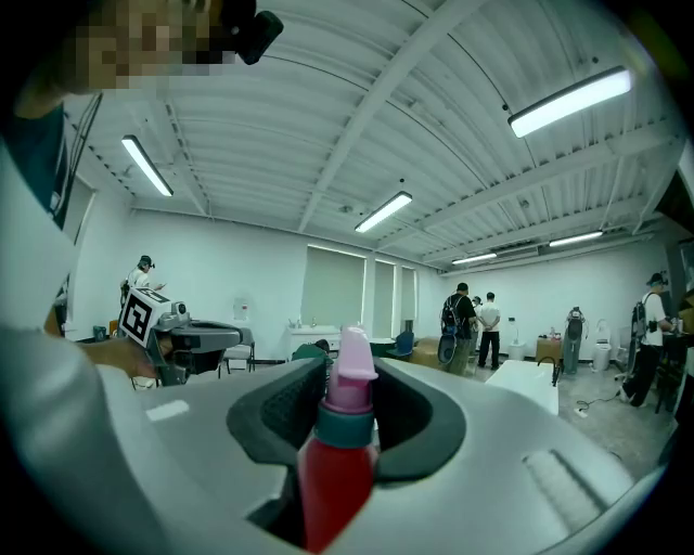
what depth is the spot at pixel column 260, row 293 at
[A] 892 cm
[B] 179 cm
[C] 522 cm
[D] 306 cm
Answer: D
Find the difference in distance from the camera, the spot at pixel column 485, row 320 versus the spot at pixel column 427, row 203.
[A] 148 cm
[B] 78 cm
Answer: B
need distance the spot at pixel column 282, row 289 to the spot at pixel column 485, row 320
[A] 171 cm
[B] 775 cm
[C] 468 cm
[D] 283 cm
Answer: C
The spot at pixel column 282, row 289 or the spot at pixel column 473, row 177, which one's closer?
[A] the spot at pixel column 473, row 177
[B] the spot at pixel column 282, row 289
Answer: A
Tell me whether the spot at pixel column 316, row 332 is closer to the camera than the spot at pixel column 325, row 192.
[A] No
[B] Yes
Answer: A
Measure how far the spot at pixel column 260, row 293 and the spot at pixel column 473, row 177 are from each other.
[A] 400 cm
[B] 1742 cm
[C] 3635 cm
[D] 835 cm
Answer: A
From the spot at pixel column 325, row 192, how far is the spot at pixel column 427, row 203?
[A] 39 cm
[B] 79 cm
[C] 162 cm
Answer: C
